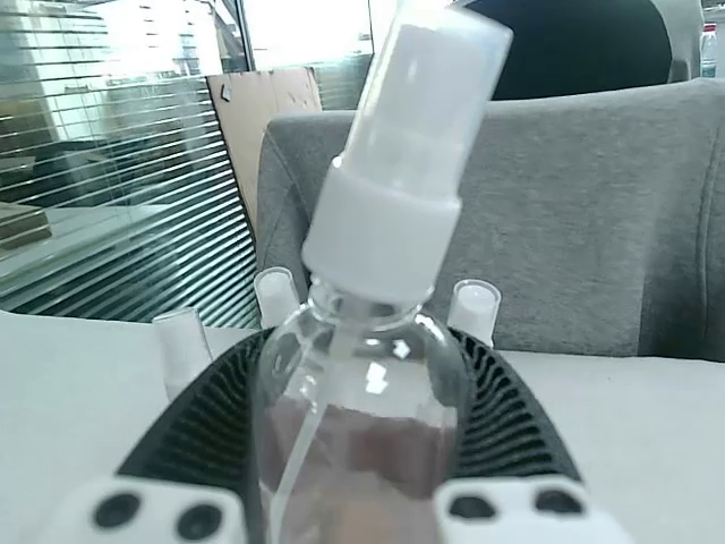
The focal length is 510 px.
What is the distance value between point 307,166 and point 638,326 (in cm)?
29.9

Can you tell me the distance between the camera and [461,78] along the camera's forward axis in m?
0.081

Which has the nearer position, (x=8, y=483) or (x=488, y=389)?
(x=488, y=389)

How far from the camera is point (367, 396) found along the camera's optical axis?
0.333 ft

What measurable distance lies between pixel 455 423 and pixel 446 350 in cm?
1.5

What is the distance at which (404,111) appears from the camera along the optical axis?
0.083m

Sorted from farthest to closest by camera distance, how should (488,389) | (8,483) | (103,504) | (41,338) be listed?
1. (41,338)
2. (8,483)
3. (488,389)
4. (103,504)

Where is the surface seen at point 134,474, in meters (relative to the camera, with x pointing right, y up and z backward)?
(-0.038, -0.032, -0.081)

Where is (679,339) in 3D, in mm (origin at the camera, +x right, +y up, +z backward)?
(245, -54, -411)

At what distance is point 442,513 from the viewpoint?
0.077m

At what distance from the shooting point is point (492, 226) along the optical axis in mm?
393

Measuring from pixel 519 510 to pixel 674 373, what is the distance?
0.393 metres

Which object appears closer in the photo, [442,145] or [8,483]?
[442,145]

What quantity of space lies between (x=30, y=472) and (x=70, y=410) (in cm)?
7.7

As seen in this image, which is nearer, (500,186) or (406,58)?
(406,58)

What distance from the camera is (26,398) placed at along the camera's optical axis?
1.520 ft

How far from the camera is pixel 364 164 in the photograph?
8.8 centimetres

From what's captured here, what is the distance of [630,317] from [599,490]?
0.487 feet

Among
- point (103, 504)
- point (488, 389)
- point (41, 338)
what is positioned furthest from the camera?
point (41, 338)

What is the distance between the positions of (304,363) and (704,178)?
0.354m

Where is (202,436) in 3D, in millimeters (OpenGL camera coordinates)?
(-31, -30, -93)

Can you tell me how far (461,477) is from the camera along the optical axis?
0.290ft

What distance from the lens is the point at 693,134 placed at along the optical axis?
0.344m
